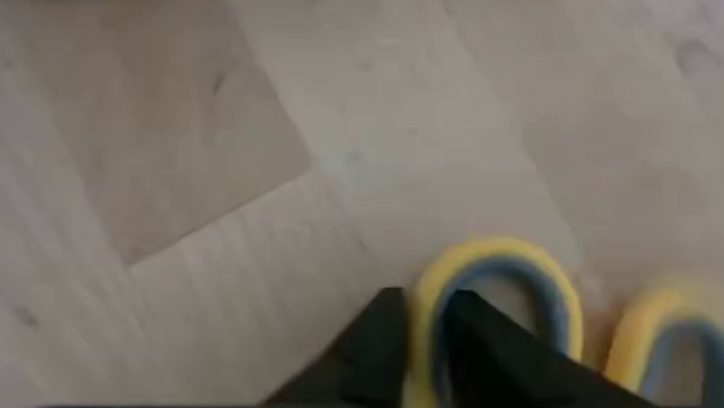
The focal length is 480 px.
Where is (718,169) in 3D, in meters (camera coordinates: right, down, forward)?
(0.053, -0.005, 0.069)

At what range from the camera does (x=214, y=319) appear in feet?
0.20

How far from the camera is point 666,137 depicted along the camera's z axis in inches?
2.67

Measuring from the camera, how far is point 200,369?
6.0 centimetres

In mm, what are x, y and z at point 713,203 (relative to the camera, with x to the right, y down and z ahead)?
(53, 0, 70)

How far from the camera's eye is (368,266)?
63 mm

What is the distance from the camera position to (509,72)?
0.06 meters

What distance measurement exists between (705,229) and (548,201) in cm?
2.6

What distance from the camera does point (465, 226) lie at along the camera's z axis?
0.06 meters

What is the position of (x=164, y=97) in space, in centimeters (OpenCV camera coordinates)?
(-2.4, -1.3, 5.9)

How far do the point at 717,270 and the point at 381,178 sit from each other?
54 mm

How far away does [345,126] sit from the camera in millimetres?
61

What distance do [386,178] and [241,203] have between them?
0.02 metres

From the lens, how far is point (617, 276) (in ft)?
0.22

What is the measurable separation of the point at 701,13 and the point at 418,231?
0.05 meters

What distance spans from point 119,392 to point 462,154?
2.10 inches

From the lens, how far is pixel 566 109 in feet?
0.21
